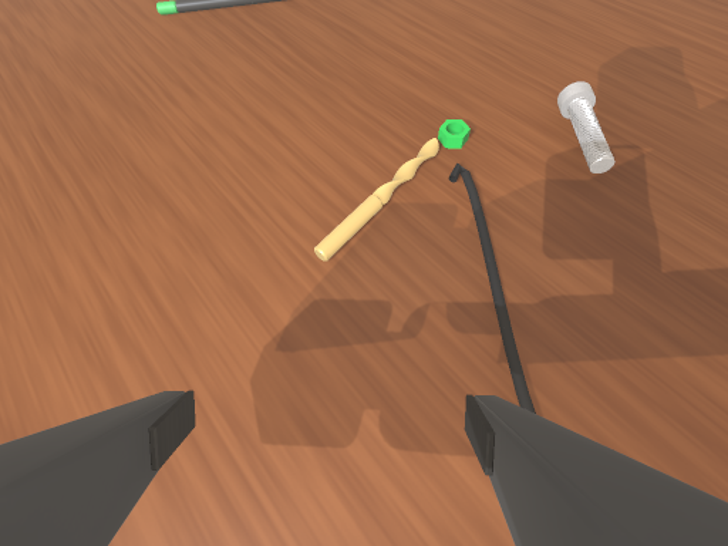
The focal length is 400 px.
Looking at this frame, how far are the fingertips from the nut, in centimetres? 15.0
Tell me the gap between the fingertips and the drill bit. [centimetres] 9.2
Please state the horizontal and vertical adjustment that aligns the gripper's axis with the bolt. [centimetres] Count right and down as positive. 11.0, -9.4
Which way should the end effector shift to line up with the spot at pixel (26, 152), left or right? left
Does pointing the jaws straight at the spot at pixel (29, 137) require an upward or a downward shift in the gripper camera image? up
